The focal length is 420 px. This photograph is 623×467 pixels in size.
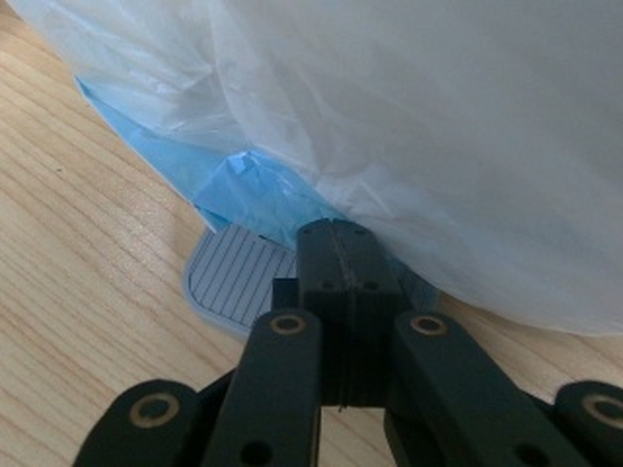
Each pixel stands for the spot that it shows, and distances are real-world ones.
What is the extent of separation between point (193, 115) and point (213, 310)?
5.4 cm

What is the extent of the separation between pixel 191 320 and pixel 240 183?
0.042 meters

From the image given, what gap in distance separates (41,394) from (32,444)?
12 mm

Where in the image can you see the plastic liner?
(427,125)

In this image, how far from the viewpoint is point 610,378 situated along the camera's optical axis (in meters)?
0.112

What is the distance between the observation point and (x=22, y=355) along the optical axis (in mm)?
115

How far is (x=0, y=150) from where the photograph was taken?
0.160 metres

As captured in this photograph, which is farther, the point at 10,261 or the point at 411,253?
the point at 10,261

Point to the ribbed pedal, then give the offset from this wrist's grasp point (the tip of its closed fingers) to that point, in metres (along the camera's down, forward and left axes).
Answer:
[238,279], offset (0.007, 0.008, 0.025)

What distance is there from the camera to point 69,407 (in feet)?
0.352

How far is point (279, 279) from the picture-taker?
0.313 feet

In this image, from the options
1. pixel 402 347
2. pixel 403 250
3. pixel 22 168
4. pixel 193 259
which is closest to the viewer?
pixel 402 347

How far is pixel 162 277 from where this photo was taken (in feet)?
0.425

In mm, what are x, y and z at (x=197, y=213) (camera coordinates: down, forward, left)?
(-7, 142, 39)

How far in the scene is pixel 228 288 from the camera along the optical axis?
0.403ft

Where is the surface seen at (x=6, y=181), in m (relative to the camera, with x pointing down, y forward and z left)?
(-0.019, 0.151, 0.113)

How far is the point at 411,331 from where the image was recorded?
0.228 ft

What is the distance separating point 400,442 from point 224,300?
6.6 centimetres
